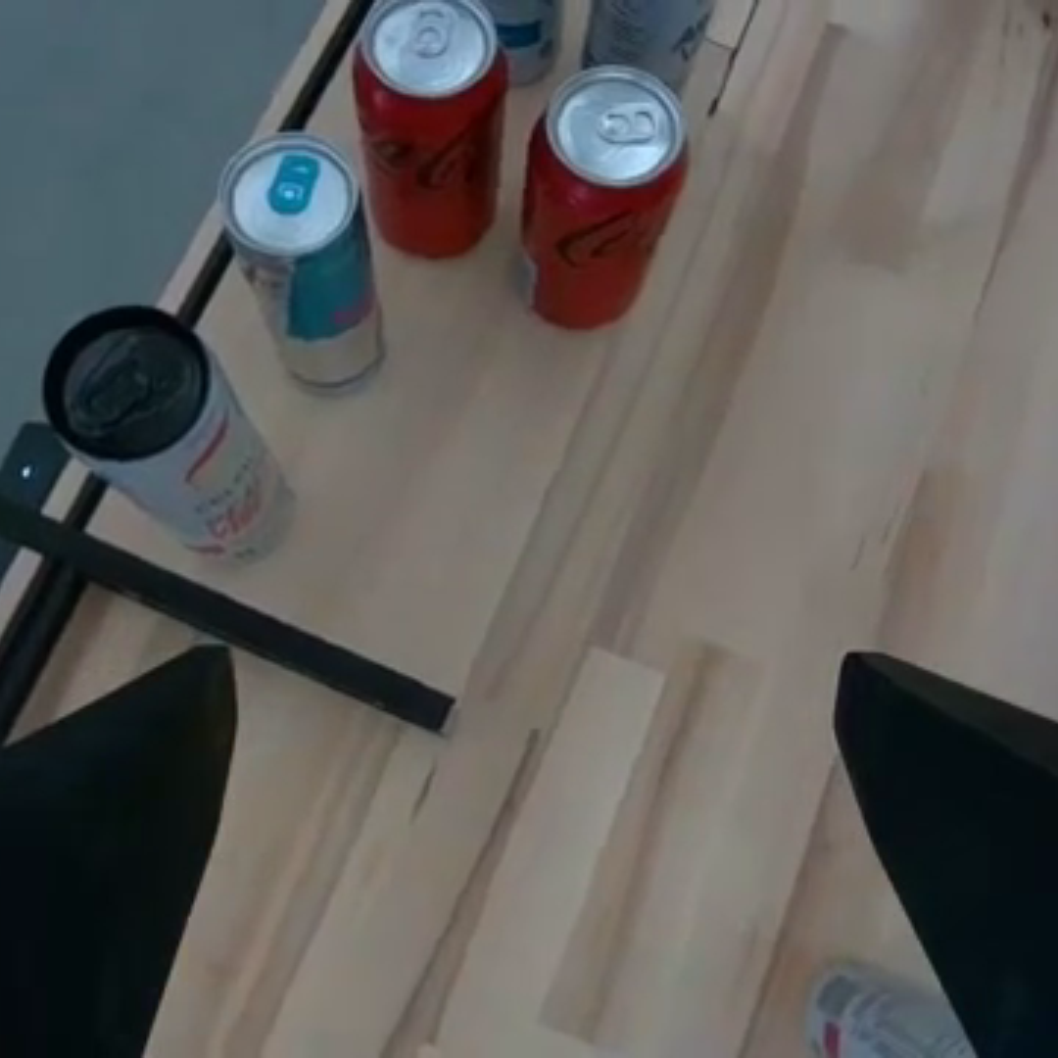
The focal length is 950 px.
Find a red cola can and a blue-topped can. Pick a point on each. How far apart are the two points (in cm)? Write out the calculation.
Red cola can: pixel (427, 60), depth ≈ 37.8 cm
Blue-topped can: pixel (289, 186), depth ≈ 35.0 cm
Offset across the image ≈ 7.8 cm
Depth offset = 37.8 − 35.0 = 2.8 cm
Distance = √(offset across the image² + depth offset²) = √(7.8² + 2.8²) = 8.3 cm
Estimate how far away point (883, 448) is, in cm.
51.9
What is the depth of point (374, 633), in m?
0.444
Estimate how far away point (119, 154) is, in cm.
149.6
